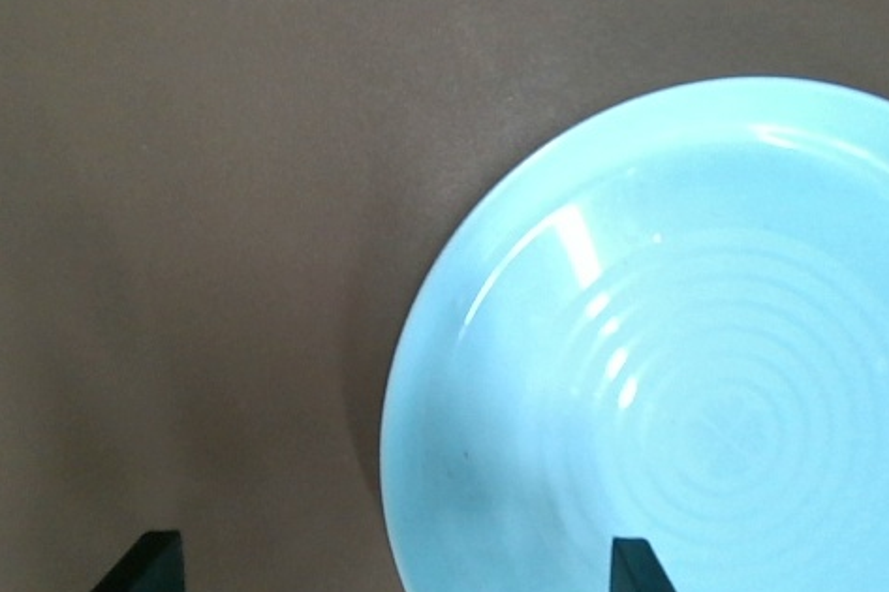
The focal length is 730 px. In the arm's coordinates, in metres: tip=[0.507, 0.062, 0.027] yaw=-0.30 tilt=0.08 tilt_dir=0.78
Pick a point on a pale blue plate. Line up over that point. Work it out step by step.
Pale blue plate: at (737, 329)
Where the gripper would land: (405, 526)
Offset right in the image ≈ 0.089 m
Offset up in the image ≈ 0.046 m
Image right, in the arm's axes = (cos(yaw), sin(yaw)) = (cos(-0.30), sin(-0.30)) = (0.955, -0.296)
Image up, in the arm's axes = (-sin(yaw), cos(yaw)) = (0.296, 0.955)
Move = offset right * image right + offset up * image up = 0.089 * (0.955, -0.296) + 0.046 * (0.296, 0.955) = (0.099, 0.018) m
New position = tip + move = (0.507, 0.062) + (0.099, 0.018) = (0.606, 0.080) m
Distance to move = sqrt(0.099^2 + 0.018^2) = 0.101 m
Already lined up (within 0.02 m)? 0.101 >= 0.02, so no
